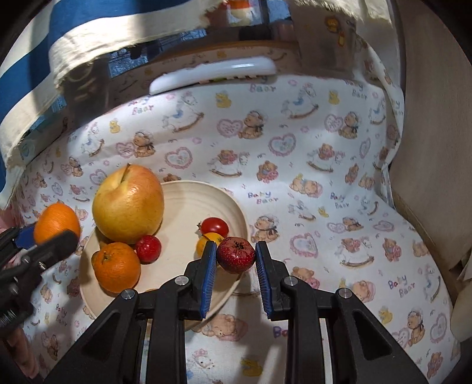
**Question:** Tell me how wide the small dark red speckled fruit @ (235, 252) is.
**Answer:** The small dark red speckled fruit @ (235, 252) measures 2.6 centimetres across.

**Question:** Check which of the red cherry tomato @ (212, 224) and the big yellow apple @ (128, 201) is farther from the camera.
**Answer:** Checking the red cherry tomato @ (212, 224) against the big yellow apple @ (128, 201), the farther from the camera turns out to be the red cherry tomato.

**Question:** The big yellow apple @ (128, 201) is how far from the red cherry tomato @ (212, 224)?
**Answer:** The big yellow apple @ (128, 201) lies at a distance from the red cherry tomato @ (212, 224) of about 8.3 centimetres.

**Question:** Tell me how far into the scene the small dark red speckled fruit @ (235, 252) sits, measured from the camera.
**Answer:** Seen from the camera, the small dark red speckled fruit @ (235, 252) lies at a depth of 11.2 centimetres.

